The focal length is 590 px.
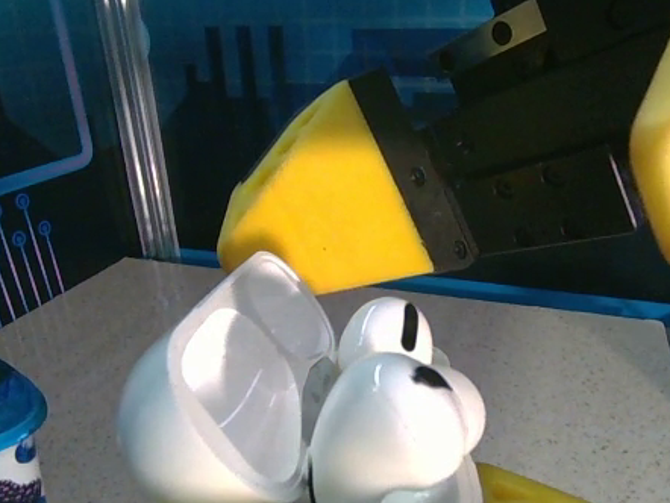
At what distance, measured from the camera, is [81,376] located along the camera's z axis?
0.580 meters

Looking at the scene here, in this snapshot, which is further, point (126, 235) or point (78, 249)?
point (126, 235)

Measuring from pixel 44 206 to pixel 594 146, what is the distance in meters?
0.716

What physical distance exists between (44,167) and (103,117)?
4.47 inches

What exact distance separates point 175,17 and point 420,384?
2.635 ft

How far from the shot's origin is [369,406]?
0.183 ft

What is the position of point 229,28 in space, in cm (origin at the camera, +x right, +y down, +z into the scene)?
(-12.8, -27.4, 74.8)

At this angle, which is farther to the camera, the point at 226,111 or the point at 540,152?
the point at 226,111

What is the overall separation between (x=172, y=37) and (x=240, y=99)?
116 mm

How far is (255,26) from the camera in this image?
0.735 meters

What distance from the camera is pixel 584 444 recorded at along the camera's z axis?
1.455ft

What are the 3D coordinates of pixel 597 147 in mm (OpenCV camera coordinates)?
(63, -25, 138)

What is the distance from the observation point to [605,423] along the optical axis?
464 millimetres

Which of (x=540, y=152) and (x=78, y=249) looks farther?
(x=78, y=249)

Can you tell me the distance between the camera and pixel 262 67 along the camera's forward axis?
752 millimetres

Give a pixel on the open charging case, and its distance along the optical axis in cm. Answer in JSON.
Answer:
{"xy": [220, 396], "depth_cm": 6.0}

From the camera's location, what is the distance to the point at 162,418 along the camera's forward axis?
0.171 ft

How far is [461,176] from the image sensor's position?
174mm
